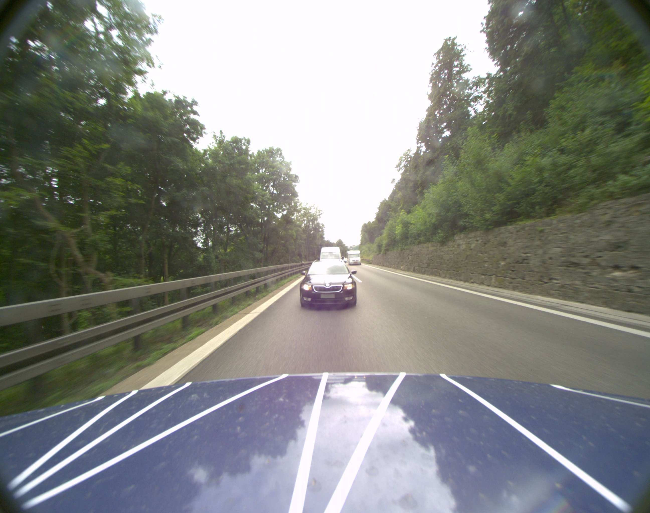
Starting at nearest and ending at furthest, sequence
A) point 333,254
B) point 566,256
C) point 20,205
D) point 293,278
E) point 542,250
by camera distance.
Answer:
point 20,205 → point 566,256 → point 542,250 → point 293,278 → point 333,254

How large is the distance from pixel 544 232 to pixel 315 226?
56.5 meters

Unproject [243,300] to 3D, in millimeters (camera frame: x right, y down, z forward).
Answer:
(-3199, 1614, 8822)

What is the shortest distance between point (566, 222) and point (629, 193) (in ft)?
4.61

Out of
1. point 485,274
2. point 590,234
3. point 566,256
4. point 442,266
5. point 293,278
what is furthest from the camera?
point 293,278

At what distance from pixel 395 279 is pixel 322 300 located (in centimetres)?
1006

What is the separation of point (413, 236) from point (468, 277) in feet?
31.7

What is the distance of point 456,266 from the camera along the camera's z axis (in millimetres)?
12492

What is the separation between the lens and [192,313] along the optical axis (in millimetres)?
4998

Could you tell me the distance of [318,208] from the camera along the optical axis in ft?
206

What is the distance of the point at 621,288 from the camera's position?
5.36 metres

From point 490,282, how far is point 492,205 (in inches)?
139

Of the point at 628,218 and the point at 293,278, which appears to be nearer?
the point at 628,218

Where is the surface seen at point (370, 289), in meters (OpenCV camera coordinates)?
(2.16, 1.49, 11.26)

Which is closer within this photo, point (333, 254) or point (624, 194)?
point (624, 194)

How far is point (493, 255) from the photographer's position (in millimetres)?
9825

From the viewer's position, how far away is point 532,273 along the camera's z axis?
25.4ft

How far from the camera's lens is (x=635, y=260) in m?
5.23

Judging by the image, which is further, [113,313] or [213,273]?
[213,273]

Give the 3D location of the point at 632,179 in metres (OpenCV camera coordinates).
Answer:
(7.50, -1.95, 5.59)

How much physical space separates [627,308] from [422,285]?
7117 millimetres

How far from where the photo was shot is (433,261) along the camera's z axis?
15.4 meters

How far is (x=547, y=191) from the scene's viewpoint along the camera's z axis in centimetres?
783
